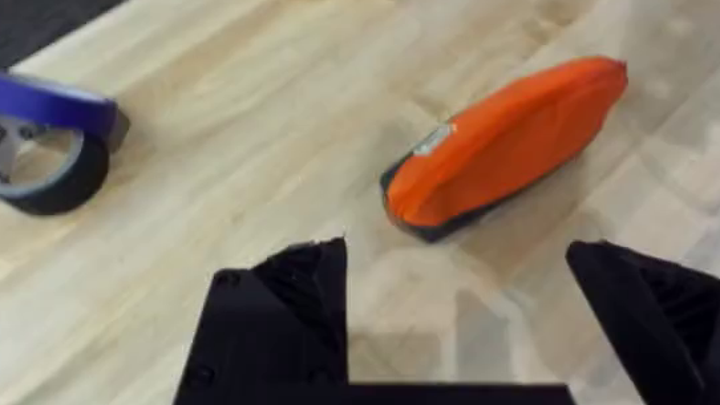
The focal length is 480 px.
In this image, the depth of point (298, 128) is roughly 45.2 cm.
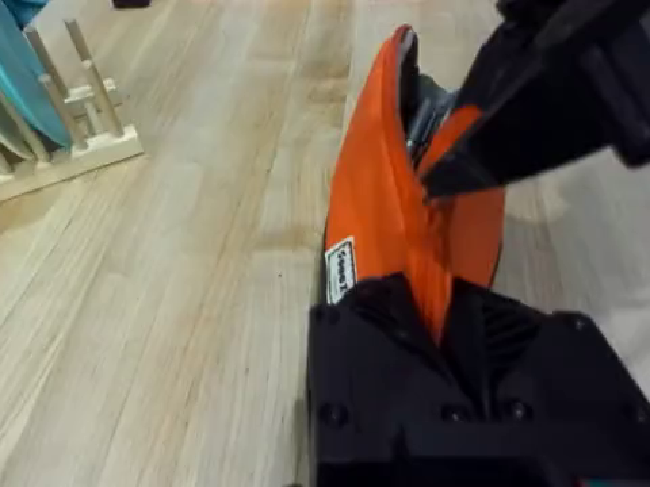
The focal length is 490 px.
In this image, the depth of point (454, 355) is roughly 16.6 cm.
